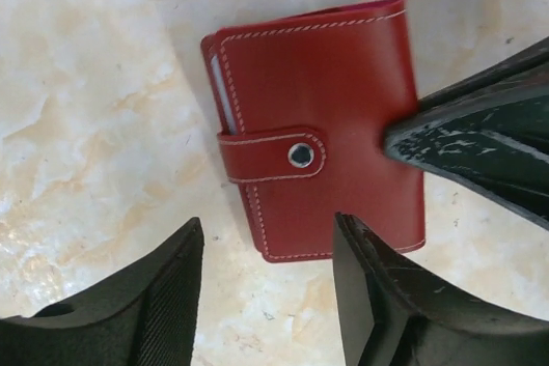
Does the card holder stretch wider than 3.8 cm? Yes.
